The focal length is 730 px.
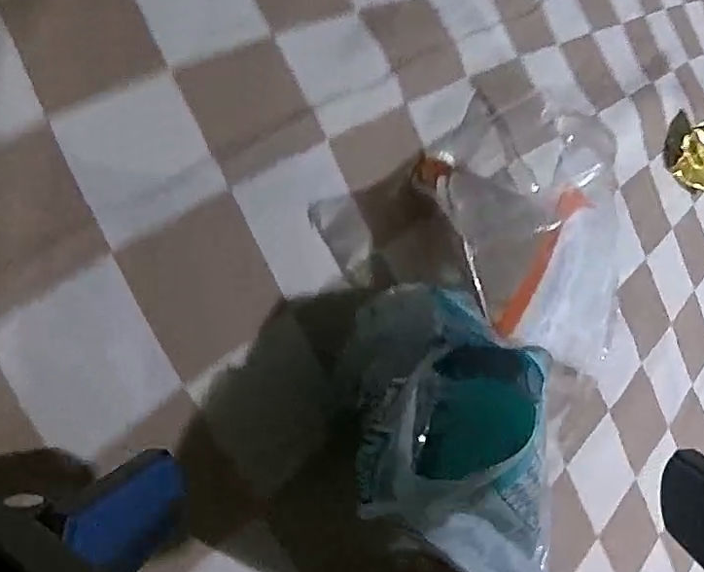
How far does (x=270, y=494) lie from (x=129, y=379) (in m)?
0.05

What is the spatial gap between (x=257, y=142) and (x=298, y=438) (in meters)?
0.09

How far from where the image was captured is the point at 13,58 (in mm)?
163

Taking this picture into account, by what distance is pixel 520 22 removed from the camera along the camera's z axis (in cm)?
30.5

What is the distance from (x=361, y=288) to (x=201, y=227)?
56 millimetres

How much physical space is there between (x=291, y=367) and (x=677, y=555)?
0.24 meters

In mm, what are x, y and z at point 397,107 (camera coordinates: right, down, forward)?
(15, -62, 246)

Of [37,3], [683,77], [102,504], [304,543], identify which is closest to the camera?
[102,504]

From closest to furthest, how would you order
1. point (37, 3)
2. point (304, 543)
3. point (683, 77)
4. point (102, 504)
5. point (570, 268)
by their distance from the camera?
1. point (102, 504)
2. point (37, 3)
3. point (304, 543)
4. point (570, 268)
5. point (683, 77)

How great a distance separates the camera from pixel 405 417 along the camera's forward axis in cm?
16.2

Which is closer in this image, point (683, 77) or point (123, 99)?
point (123, 99)

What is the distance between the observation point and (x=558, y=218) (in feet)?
0.71

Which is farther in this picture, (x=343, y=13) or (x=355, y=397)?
(x=343, y=13)

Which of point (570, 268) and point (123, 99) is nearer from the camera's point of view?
point (123, 99)

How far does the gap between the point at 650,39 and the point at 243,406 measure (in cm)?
34.2

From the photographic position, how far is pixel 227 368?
0.625 ft

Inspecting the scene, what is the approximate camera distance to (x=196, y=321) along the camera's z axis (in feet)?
0.61

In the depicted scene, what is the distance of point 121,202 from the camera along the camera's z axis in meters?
0.18

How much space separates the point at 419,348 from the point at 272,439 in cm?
5.2

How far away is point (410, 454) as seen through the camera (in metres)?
0.16

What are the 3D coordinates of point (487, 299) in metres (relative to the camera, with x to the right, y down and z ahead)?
(0.040, 0.004, 0.212)

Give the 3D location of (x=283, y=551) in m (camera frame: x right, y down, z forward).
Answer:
(-0.020, 0.073, 0.191)

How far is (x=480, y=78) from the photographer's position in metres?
0.28
